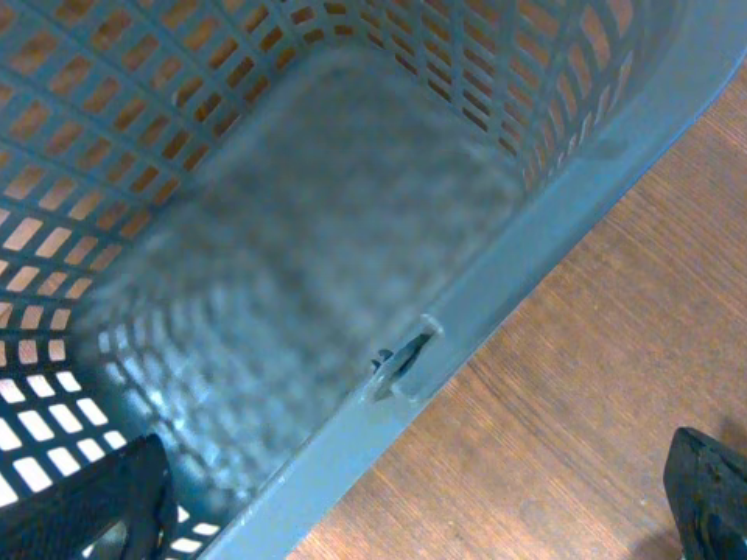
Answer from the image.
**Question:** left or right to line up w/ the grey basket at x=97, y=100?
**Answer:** left

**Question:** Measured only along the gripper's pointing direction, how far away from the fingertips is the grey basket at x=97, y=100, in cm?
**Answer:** 25.2

